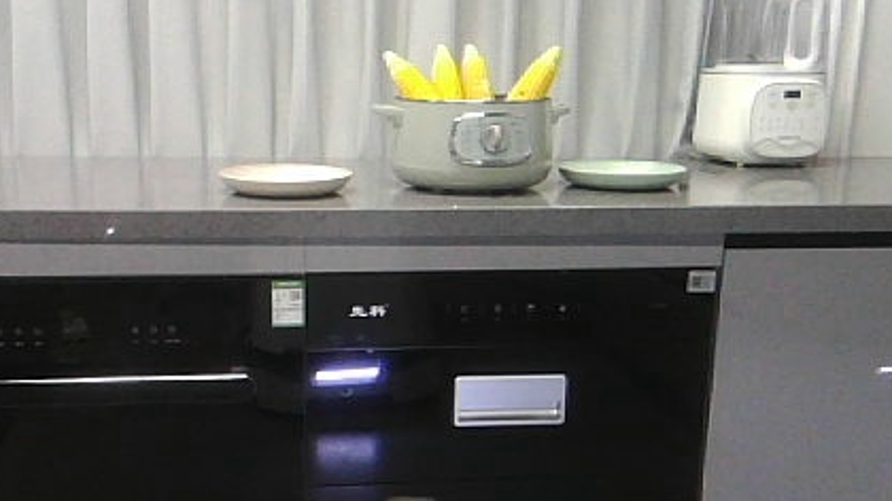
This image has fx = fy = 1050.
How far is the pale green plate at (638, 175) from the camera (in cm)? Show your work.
True size ≈ 18.4 cm
Endpoints: (561, 172), (686, 177)
Size in pixels = sqrt((686 - 561)^2 + (177 - 172)^2) = 125 px
Depth = focal length * true size / size in pixels = 1050 * 18.4 / 125 = 154.6 cm
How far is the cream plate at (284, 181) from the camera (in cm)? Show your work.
True size ≈ 17.6 cm
Endpoints: (221, 181), (347, 181)
Size in pixels = 347 - 221 = 126 px
Depth = focal length * true size / size in pixels = 1050 * 17.6 / 126 = 146.7 cm
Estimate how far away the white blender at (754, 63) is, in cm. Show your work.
True size ≈ 22.3 cm
Endpoints: (702, 61), (827, 67)
Size in pixels = sqrt((827 - 702)^2 + (67 - 61)^2) = 125 px
Depth = focal length * true size / size in pixels = 1050 * 22.3 / 125 = 187.3 cm
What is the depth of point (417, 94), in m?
1.567
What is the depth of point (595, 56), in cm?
202.9
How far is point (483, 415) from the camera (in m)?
1.499
